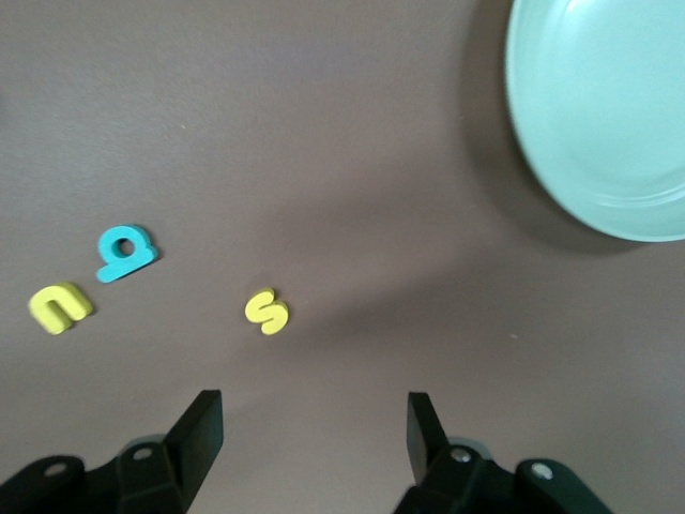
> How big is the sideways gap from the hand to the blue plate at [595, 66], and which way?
148 millimetres to the right
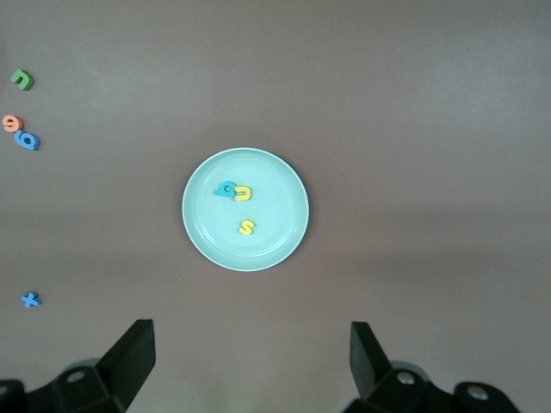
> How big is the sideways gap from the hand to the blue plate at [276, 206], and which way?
13 millimetres to the right
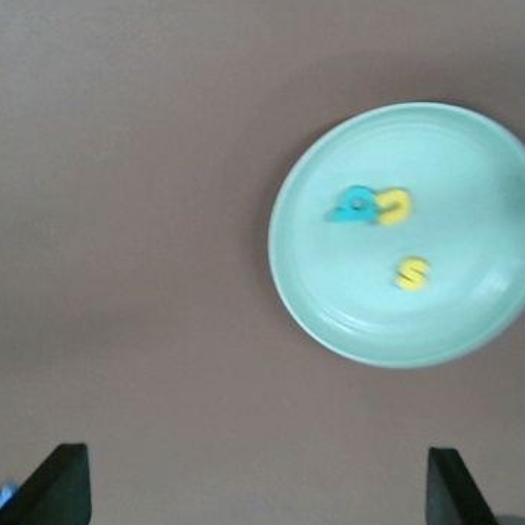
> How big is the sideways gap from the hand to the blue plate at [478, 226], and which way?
143 millimetres to the right
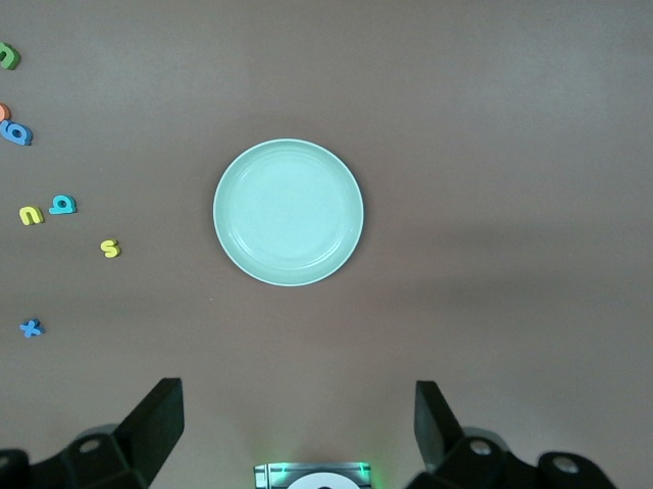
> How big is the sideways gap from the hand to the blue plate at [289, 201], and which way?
40 millimetres to the left
